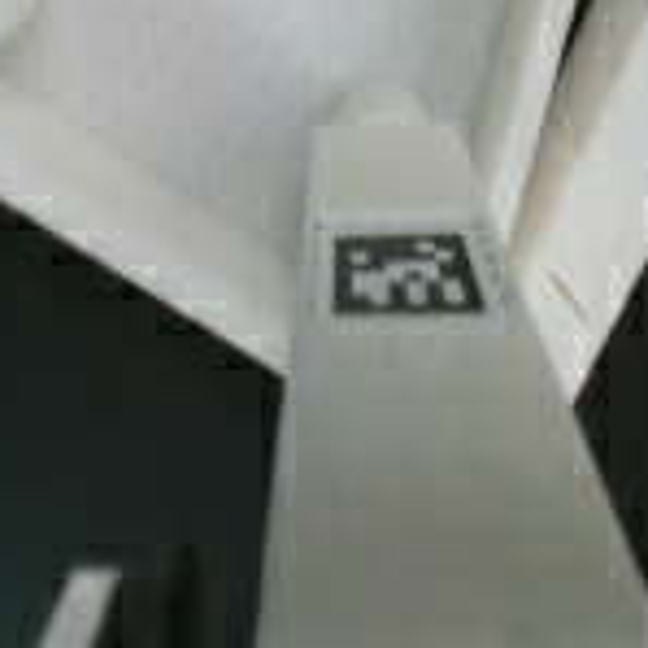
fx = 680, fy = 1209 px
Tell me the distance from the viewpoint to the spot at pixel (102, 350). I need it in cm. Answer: 19.1 centimeters
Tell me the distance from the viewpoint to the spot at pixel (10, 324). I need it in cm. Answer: 19.0 centimeters
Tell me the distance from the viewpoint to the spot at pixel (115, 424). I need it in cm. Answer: 19.5 centimeters
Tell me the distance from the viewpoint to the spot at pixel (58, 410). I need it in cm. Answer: 19.5 centimeters
